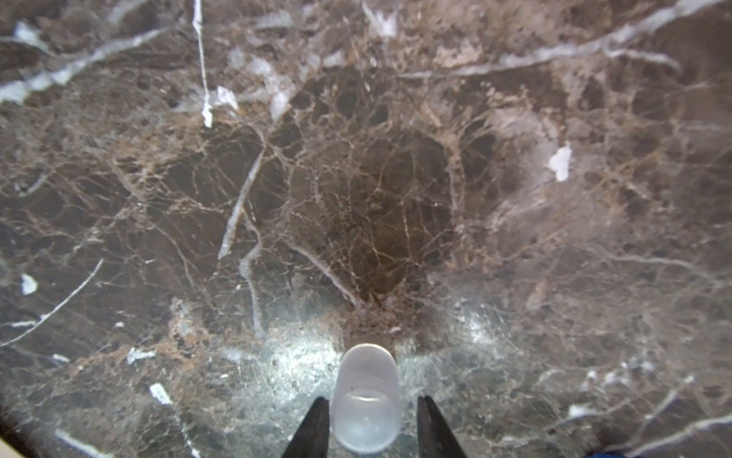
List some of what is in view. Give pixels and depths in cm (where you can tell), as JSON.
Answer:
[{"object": "worktop", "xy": [364, 180], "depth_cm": 10.2}, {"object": "small translucent cap", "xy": [366, 402]}]

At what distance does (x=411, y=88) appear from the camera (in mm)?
95

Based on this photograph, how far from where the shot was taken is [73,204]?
0.109 m

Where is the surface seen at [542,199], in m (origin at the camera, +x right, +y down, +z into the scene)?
(0.065, -0.010, 0.100)

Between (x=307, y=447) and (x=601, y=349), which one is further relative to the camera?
(x=601, y=349)

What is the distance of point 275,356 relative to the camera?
117 millimetres

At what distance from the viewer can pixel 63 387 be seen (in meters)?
0.125

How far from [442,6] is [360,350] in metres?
0.121

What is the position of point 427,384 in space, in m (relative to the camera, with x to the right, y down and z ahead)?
(0.027, 0.063, 0.116)

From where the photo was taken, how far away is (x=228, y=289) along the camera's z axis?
112mm

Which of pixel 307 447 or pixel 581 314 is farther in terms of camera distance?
pixel 581 314

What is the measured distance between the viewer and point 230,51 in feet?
0.315

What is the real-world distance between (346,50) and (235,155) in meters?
0.053

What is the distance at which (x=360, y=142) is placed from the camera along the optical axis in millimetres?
99

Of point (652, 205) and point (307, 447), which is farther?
point (652, 205)

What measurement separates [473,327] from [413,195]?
0.057 m

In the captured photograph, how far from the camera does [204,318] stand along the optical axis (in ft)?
0.379
